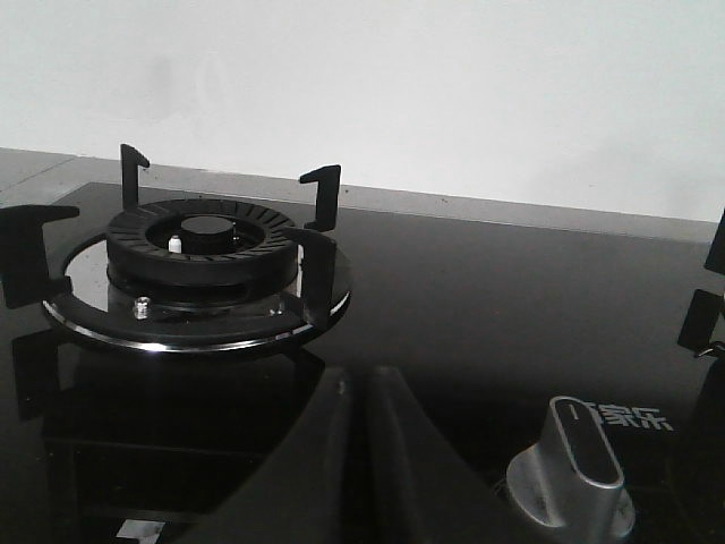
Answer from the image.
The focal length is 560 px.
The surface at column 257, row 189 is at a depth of 549 millimetres.
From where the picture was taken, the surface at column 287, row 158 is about 588 millimetres away.
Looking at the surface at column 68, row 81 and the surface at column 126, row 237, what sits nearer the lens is the surface at column 126, row 237.
